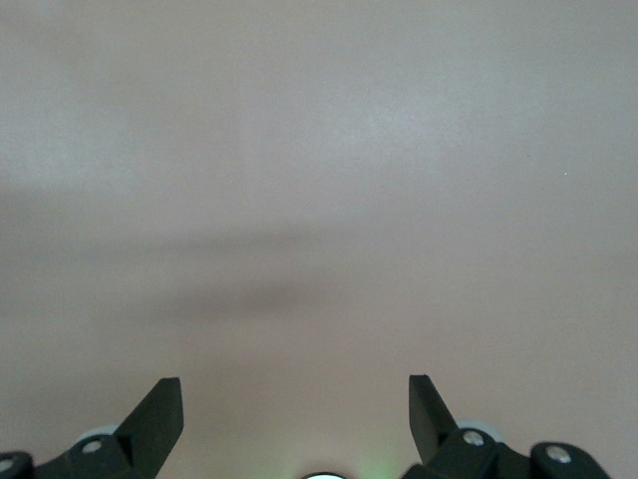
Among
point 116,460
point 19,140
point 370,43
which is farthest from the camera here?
point 19,140

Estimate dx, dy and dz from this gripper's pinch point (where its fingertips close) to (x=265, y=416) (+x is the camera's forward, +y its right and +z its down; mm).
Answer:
(522, -89, 254)

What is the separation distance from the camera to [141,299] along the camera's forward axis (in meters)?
0.656

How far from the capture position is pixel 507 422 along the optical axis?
0.674m

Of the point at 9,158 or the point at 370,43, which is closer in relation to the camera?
the point at 370,43

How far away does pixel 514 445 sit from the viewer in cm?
68.1

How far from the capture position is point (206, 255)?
63.9 cm

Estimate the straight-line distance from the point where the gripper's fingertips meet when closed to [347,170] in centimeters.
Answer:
48.0

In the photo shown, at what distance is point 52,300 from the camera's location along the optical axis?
660 mm

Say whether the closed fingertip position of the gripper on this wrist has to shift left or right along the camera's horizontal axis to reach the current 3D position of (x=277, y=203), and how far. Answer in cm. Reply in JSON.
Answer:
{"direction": "left", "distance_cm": 6.0}

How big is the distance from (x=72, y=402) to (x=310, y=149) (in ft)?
2.038

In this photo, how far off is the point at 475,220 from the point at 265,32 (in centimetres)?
43.5

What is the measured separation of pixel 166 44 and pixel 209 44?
0.218 feet

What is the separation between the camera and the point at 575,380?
0.657 m

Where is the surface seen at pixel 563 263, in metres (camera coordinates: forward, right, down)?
(0.623, 0.395, 0.037)

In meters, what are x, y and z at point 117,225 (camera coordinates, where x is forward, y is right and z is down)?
(0.635, -0.338, -0.027)

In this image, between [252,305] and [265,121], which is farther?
[252,305]

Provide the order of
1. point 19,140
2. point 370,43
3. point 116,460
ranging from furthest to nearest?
point 19,140 > point 370,43 > point 116,460

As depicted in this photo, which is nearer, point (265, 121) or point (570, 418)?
point (265, 121)

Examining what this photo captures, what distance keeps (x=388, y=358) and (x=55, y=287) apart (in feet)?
1.915

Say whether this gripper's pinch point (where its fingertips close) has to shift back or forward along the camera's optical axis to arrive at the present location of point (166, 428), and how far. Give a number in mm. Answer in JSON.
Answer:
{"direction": "back", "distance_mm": 21}

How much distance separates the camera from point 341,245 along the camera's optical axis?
2.066 ft

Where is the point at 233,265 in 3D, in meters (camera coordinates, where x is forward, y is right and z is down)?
(0.641, -0.146, 0.041)

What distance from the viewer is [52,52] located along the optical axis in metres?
0.592

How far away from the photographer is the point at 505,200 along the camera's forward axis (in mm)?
609

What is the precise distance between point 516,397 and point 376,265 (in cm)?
34.2

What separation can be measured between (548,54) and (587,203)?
236 millimetres
